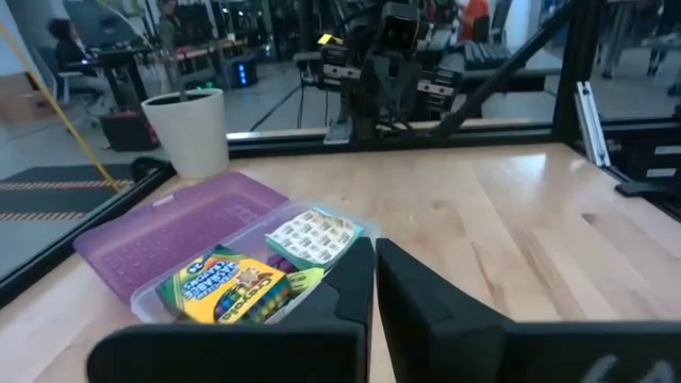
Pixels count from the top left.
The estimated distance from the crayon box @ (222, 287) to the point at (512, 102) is 85.9 cm.
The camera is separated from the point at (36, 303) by 35.8 cm.
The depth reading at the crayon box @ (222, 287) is 29.3 cm.
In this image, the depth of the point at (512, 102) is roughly 88.3 cm.
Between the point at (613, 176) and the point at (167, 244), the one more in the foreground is the point at (167, 244).
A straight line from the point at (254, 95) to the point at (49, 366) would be 502.3 cm long.
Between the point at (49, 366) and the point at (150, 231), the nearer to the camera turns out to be the point at (49, 366).
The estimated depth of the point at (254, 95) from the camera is 494.5 cm.
